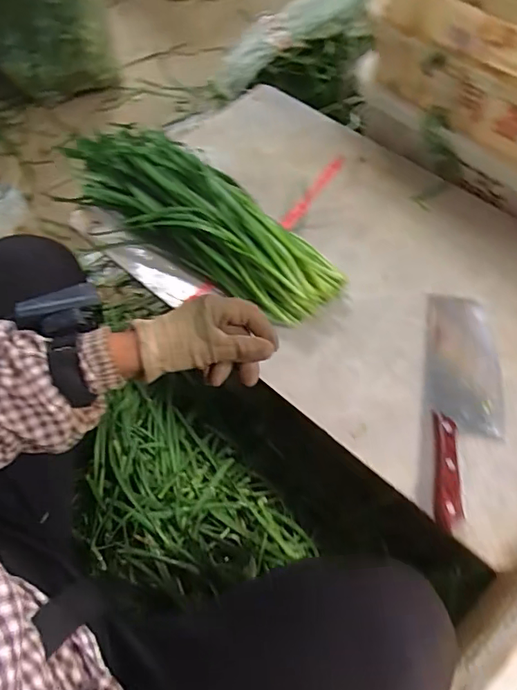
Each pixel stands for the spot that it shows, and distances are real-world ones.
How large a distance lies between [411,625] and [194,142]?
735 mm

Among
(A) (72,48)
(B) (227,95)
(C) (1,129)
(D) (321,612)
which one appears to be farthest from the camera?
(C) (1,129)

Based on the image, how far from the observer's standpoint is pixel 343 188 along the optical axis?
71.8 centimetres

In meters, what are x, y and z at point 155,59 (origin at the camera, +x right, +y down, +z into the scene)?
(-0.308, -0.854, 1.471)

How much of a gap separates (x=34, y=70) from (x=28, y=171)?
10.39 inches

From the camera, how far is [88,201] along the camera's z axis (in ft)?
2.29

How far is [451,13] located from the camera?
573mm

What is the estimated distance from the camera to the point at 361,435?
532 millimetres

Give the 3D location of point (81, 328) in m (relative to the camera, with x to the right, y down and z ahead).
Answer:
(-0.149, -0.014, 0.414)

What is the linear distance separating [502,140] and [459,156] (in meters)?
0.07

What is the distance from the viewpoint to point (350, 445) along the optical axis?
1.726 feet

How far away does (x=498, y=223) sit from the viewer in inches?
26.93

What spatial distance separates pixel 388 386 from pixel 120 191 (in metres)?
0.45

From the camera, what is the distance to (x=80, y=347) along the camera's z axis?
40.3cm

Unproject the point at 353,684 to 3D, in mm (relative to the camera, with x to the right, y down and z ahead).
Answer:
(78, 277, 400)

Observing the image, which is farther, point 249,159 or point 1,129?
point 1,129

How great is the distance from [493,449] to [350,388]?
16.0 cm

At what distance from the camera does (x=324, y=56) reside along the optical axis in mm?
1022

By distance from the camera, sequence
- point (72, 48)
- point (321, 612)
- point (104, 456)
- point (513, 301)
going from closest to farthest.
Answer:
point (321, 612), point (513, 301), point (104, 456), point (72, 48)

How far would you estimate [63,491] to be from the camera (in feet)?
2.30

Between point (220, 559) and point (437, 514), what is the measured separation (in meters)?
0.29

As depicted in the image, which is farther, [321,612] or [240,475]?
[240,475]

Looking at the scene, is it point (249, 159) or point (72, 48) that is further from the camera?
point (72, 48)
